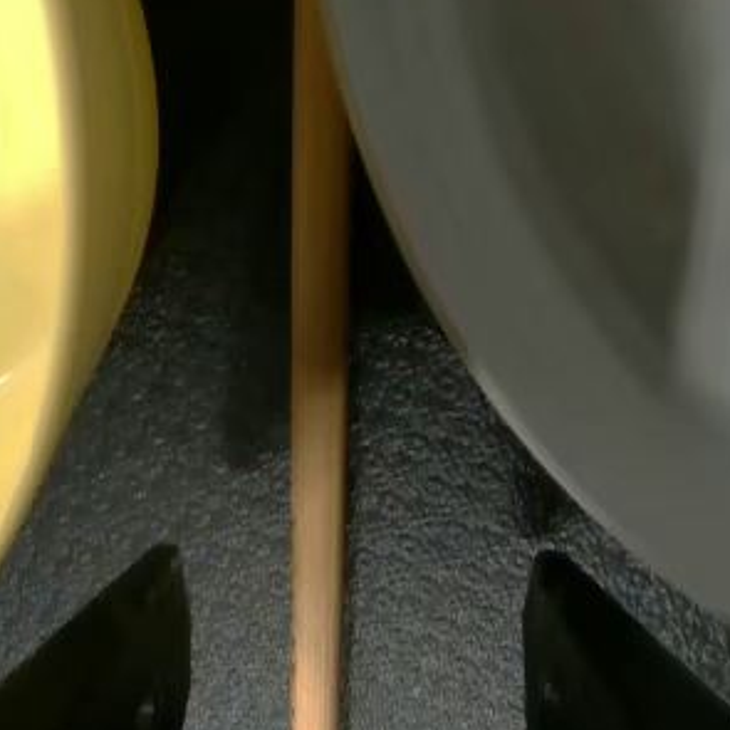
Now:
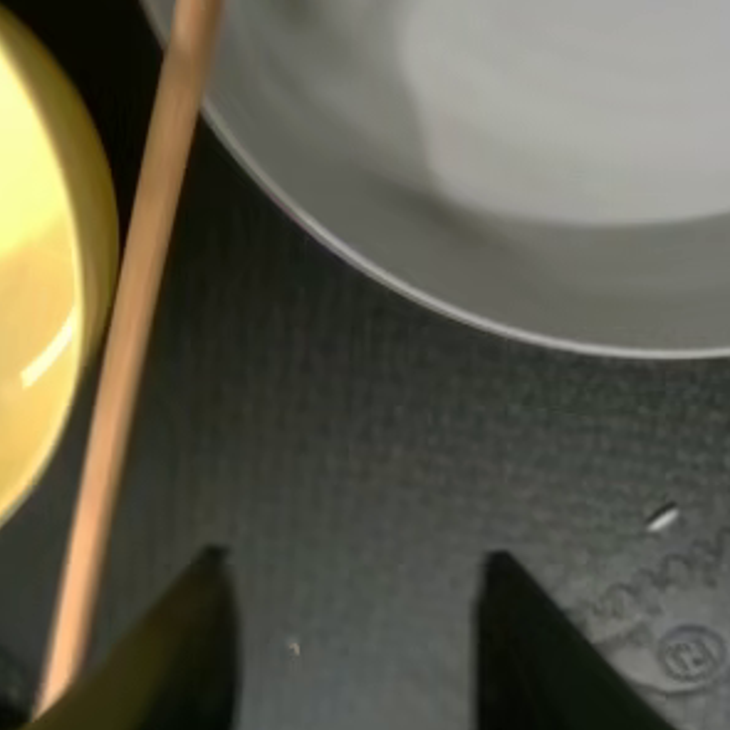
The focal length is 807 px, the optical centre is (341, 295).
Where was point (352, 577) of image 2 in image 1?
out of view
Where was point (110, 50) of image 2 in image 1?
out of view
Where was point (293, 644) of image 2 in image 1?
out of view
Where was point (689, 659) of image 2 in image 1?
out of view
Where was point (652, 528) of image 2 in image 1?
out of view
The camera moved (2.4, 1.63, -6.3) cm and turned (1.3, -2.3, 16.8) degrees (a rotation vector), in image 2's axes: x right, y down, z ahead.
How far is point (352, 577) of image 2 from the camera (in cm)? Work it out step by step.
In image 1: out of view, so can't triangulate
Depth: about 18.3 cm
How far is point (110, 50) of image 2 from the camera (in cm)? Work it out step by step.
In image 1: out of view, so can't triangulate
Depth: about 15.8 cm
